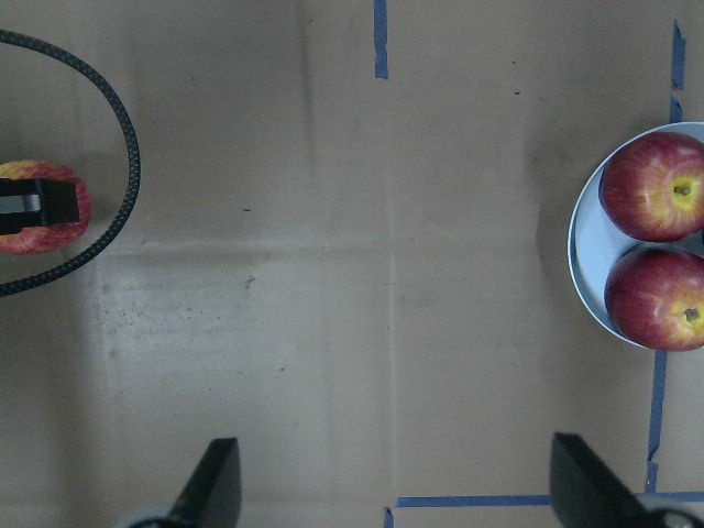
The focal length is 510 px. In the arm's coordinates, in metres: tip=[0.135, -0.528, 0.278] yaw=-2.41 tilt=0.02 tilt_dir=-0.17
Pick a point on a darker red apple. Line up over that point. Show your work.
Darker red apple: at (653, 296)
Where the gripper would land: (376, 306)
Offset right in the image ~ 0.197 m
Offset up in the image ~ 0.013 m
Image right, in the arm's axes = (cos(yaw), sin(yaw)) = (cos(-2.41), sin(-2.41)) = (-0.744, -0.668)
Image up, in the arm's axes = (-sin(yaw), cos(yaw)) = (0.668, -0.744)
Move = offset right * image right + offset up * image up = 0.197 * (-0.744, -0.668) + 0.013 * (0.668, -0.744) = (-0.138, -0.141) m
Goal = tip + move = (0.135, -0.528) + (-0.138, -0.141) = (-0.003, -0.669) m
Distance to move = sqrt((-0.138)**2 + (-0.141)**2) = 0.197 m
Lined up before the move (within 0.02 m)? 0.197 >= 0.02, so no
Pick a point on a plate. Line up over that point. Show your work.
Plate: at (597, 242)
Where the gripper would land: (376, 306)
Offset right in the image ~ 0.179 m
Offset up in the image ~ 0.050 m
Image right, in the arm's axes = (cos(yaw), sin(yaw)) = (cos(-2.41), sin(-2.41)) = (-0.744, -0.668)
Image up, in the arm's axes = (-sin(yaw), cos(yaw)) = (0.668, -0.744)
Move = offset right * image right + offset up * image up = 0.179 * (-0.744, -0.668) + 0.050 * (0.668, -0.744) = (-0.100, -0.157) m
Goal = tip + move = (0.135, -0.528) + (-0.100, -0.157) = (0.035, -0.685) m
Distance to move = sqrt((-0.100)**2 + (-0.157)**2) = 0.186 m
Lined up before the move (within 0.02 m)? 0.186 >= 0.02, so no
